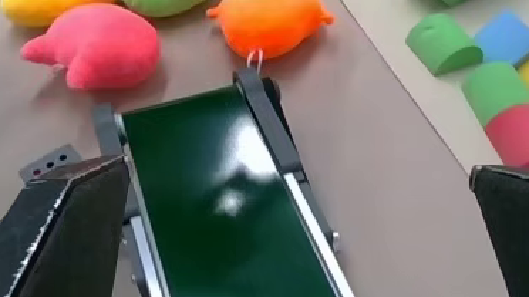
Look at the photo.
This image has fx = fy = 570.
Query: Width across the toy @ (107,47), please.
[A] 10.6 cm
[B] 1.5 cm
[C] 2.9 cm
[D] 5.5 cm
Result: [A] 10.6 cm
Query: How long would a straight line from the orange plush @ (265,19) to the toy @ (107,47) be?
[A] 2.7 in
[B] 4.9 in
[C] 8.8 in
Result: [B] 4.9 in
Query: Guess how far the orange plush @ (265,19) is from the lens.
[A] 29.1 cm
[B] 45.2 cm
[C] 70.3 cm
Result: [B] 45.2 cm
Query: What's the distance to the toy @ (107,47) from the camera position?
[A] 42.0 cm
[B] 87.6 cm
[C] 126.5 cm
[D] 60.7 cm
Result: [A] 42.0 cm
